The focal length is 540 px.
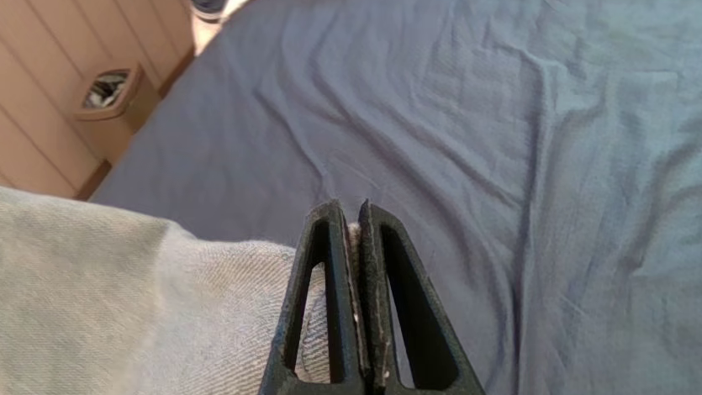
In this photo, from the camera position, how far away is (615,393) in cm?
50.4

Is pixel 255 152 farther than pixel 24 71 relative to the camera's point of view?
No

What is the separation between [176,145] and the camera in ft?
2.70

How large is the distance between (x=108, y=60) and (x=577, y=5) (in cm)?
138.0

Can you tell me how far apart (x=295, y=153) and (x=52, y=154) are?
3.775 feet

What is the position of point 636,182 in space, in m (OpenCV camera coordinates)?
(0.323, -0.015, 0.643)

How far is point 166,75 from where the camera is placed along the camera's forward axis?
6.302 ft

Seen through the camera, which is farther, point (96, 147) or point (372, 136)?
point (96, 147)

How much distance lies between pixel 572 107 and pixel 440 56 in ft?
0.70

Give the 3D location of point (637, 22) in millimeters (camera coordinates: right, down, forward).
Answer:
(404, -247, 817)

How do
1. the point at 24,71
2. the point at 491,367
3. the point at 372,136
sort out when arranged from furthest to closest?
the point at 24,71 > the point at 372,136 > the point at 491,367

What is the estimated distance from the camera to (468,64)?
0.83m

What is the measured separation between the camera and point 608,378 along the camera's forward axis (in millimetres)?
513

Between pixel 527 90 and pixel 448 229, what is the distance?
0.824ft

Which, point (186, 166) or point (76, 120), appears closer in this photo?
point (186, 166)

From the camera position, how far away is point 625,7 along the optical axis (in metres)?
0.84

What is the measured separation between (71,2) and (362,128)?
1.19m

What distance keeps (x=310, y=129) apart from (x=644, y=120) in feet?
1.41

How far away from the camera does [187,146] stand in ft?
2.68

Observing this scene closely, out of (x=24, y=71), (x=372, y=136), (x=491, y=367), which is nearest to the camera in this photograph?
(x=491, y=367)

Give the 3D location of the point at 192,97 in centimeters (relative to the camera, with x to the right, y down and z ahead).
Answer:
(-26.4, -16.5, 89.2)

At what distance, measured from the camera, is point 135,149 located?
837 millimetres

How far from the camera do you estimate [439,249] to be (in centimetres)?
63.8
